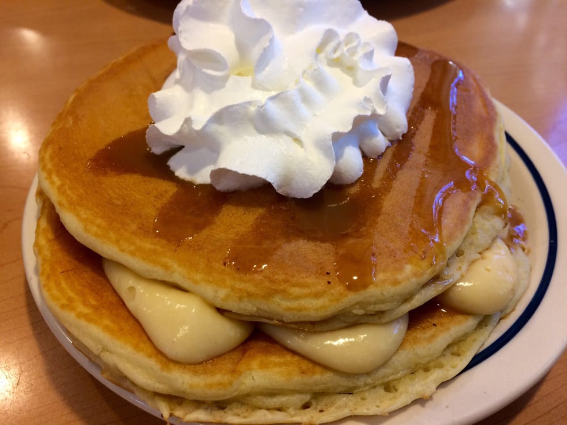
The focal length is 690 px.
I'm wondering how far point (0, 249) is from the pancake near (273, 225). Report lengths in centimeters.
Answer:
12.4 centimeters
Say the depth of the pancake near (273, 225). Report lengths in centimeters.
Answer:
21.4 centimeters
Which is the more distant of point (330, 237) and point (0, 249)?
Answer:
point (0, 249)
